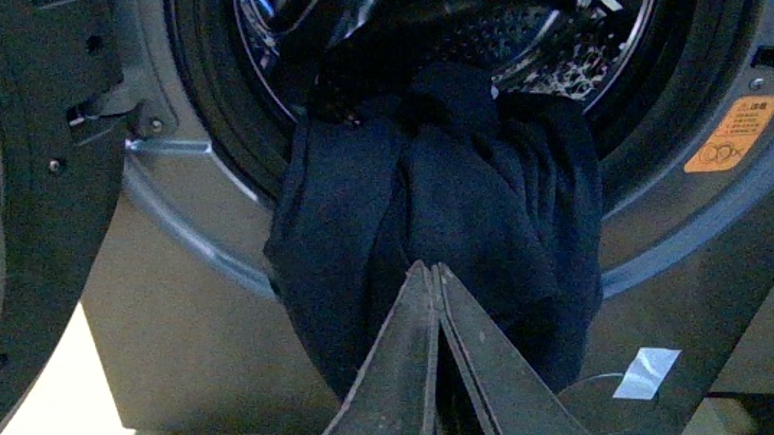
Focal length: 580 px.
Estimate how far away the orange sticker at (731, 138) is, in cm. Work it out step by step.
Actual size ≈ 6.5 cm
Opposite edges: (706, 172), (765, 96)
Apparent size = sqrt((765 - 706)^2 + (172 - 96)^2) = 96 px
Depth = focal length * actual size / apparent size = 580 * 6.5 / 96 = 39.3 cm
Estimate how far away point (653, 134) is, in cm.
42.9
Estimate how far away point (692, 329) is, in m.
0.516
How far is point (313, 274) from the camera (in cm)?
43.6
